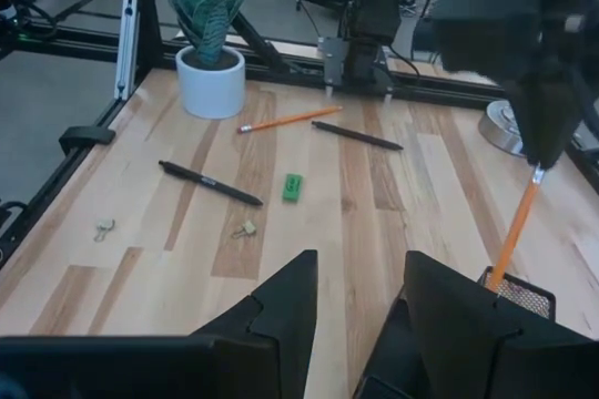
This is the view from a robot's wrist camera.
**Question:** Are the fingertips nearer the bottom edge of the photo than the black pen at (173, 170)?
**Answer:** Yep.

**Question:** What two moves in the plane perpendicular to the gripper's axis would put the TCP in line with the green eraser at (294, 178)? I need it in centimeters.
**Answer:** Move 5 cm left and 8 cm down.

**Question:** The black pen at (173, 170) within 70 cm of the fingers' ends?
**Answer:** Yep.

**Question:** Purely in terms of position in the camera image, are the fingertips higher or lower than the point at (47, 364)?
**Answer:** The fingertips are higher in the camera image.

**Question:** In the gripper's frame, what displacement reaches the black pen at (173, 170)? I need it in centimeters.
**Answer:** It's 20 cm left, 6 cm down and 33 cm forward.

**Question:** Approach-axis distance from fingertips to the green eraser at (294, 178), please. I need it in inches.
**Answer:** About 14 in along the axis.

